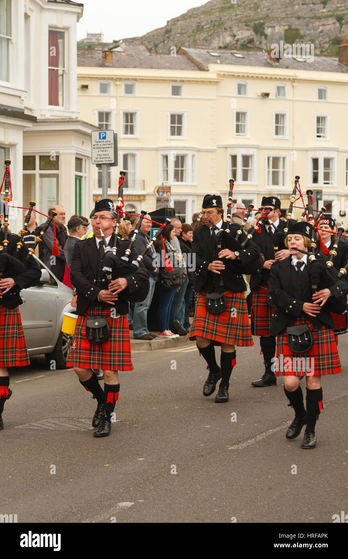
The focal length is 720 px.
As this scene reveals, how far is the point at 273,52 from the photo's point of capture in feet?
161

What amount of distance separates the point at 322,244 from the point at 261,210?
37.3 inches

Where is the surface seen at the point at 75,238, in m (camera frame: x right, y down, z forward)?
(-1.33, -0.56, 9.66)

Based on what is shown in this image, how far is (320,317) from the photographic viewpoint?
582 cm

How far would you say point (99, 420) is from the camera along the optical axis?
6.20m

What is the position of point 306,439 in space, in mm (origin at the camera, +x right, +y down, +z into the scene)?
(1072, 1289, 5770)

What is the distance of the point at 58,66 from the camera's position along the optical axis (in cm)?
1978

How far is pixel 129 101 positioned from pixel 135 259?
40.9m

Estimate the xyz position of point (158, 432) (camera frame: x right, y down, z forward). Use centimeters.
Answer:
(-13, 133, 624)

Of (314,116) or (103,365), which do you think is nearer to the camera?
(103,365)

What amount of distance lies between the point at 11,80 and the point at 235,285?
1116 cm

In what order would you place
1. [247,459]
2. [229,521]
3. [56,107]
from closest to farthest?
1. [229,521]
2. [247,459]
3. [56,107]

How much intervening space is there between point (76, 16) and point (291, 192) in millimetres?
30799

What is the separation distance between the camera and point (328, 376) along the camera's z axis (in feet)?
29.8

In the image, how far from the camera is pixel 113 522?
13.5ft

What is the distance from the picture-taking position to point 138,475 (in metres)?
5.00

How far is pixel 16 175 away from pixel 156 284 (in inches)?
241

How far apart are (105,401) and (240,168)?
4232cm

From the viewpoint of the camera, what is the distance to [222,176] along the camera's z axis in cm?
4759

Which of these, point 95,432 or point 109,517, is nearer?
point 109,517

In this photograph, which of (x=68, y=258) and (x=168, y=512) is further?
(x=68, y=258)

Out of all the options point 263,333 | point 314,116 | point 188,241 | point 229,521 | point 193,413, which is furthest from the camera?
point 314,116

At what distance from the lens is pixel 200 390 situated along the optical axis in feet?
26.6
